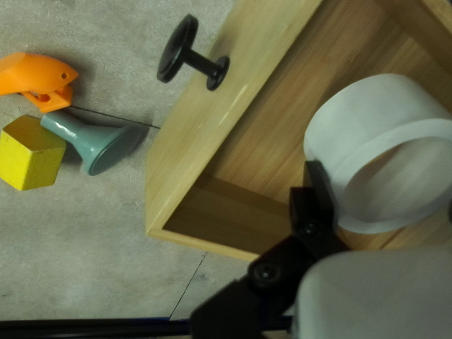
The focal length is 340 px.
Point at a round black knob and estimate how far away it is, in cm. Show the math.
Position in the image: (178, 51)
Edge pixels: (167, 43), (226, 73)
Span in pixels = sqrt((226 - 167)^2 + (73 - 43)^2) = 66 px
Actual span: about 2.7 cm
Distance = focal length * actual span / span in pixels = 340 * 2.7 / 66 = 13.9 cm
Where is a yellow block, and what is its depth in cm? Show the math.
Position in the image: (24, 156)
Edge pixels: (17, 189), (40, 120)
Span in pixels = sqrt((40 - 17)^2 + (189 - 120)^2) = 73 px
Actual span: about 5.4 cm
Distance = focal length * actual span / span in pixels = 340 * 5.4 / 73 = 25.2 cm
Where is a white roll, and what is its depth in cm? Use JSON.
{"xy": [363, 135], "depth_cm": 13.3}
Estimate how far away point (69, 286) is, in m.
0.391
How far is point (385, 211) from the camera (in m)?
0.164
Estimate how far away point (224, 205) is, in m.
0.212
